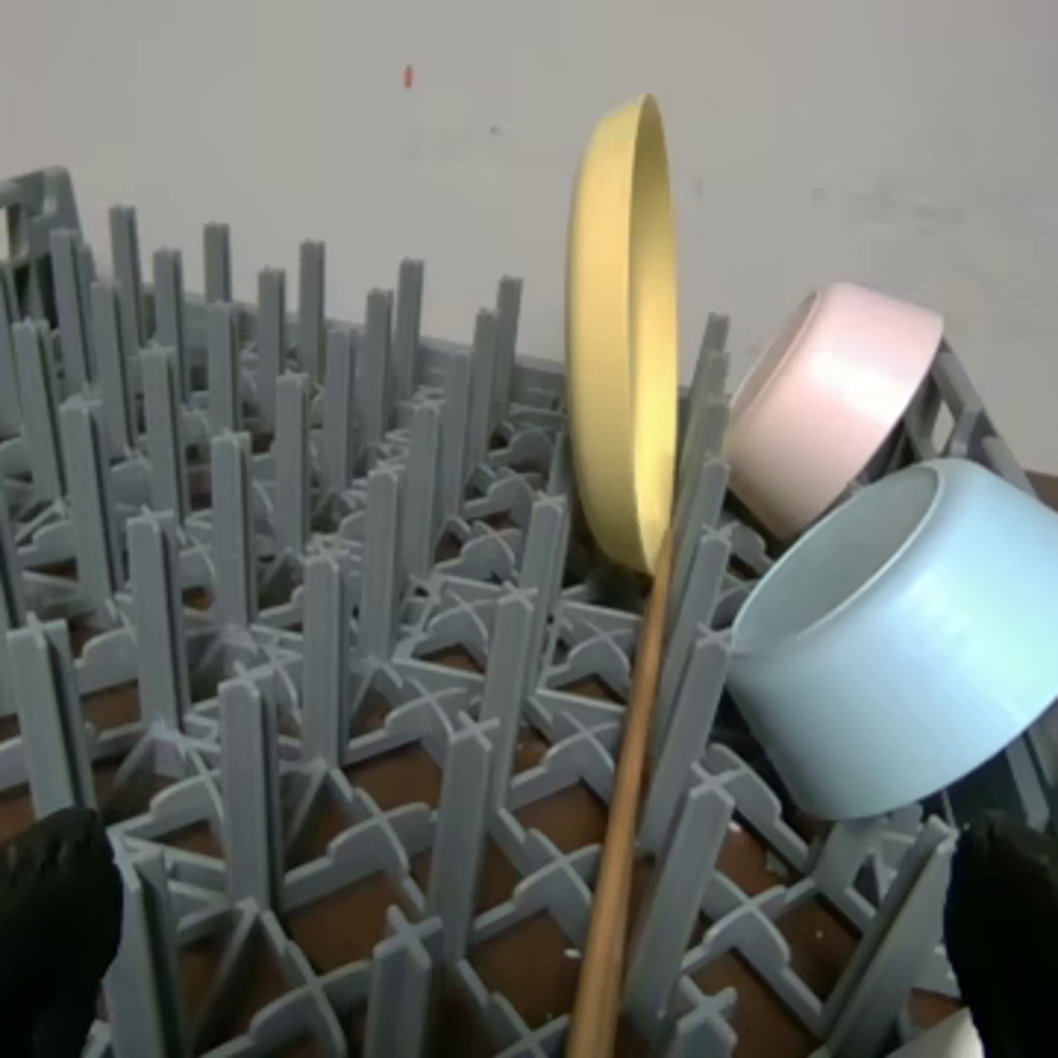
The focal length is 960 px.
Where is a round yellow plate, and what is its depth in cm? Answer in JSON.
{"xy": [621, 265], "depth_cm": 29.4}
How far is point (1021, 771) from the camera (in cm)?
27.4
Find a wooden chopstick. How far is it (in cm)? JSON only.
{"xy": [603, 968], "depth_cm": 22.9}
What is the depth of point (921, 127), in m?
0.512
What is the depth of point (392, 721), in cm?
31.5
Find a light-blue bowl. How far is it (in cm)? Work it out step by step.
Position in the image: (921, 621)
Opposite edges: (770, 752), (1054, 515)
Span in the image = sqrt((1054 - 770)^2 + (752 - 515)^2) = 370 px
True span ≈ 10.1 cm
Distance from the camera = focal length * true span / span in the image = 960 * 10.1 / 370 = 26.2 cm
